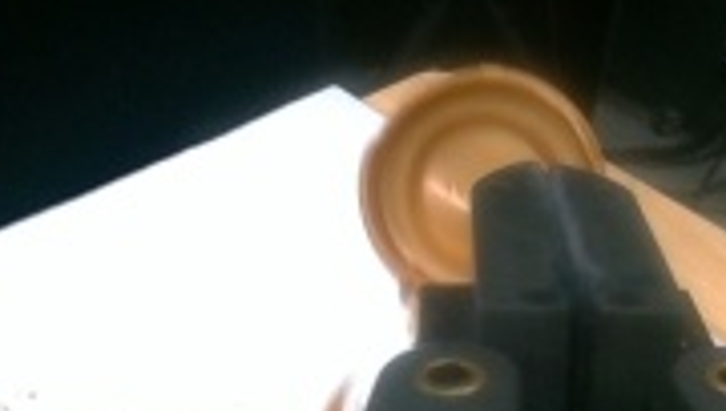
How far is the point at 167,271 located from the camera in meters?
0.493

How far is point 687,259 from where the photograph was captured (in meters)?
0.509

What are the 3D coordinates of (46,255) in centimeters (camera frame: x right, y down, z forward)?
(-17.1, 2.8, 50.7)

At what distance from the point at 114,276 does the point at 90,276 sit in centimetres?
1.3

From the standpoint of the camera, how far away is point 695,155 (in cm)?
171.4

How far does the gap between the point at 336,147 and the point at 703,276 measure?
24.5cm

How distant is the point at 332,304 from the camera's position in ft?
1.540

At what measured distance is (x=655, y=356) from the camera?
7.7cm

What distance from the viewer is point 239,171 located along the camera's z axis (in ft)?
1.844

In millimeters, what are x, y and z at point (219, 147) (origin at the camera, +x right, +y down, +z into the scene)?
(-89, -38, 584)

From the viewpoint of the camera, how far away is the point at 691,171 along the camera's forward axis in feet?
5.504

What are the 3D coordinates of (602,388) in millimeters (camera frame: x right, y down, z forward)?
(22, 17, 78)

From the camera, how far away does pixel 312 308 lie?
0.467 meters

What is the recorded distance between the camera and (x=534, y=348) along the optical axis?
80mm
